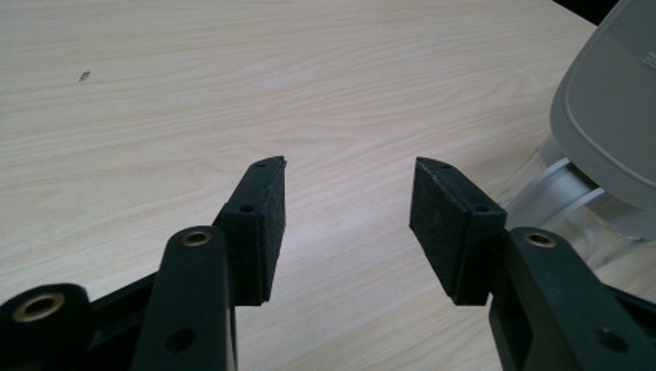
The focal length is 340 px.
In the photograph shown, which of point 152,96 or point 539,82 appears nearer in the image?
point 152,96

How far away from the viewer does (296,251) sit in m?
0.211

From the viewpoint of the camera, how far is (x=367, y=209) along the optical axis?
0.238m

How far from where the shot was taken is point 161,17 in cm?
35.4

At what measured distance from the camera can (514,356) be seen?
65 mm

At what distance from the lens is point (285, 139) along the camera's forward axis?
0.269 metres

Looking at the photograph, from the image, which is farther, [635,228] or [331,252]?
[331,252]

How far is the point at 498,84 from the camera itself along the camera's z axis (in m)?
0.371

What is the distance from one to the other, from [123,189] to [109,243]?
0.040m

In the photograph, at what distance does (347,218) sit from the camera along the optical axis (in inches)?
9.12

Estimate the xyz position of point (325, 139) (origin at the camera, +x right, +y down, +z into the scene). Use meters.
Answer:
(-0.002, -0.038, 0.275)

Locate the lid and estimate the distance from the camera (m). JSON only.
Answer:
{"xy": [611, 99], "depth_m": 0.135}

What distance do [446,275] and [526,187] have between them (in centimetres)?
10.5

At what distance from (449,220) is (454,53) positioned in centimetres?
37.4

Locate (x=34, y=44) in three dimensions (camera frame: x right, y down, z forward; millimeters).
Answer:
(-261, -126, 297)

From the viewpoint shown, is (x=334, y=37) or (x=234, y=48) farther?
(x=334, y=37)

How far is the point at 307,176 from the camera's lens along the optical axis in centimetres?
24.9

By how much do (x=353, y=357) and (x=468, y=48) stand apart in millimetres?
386
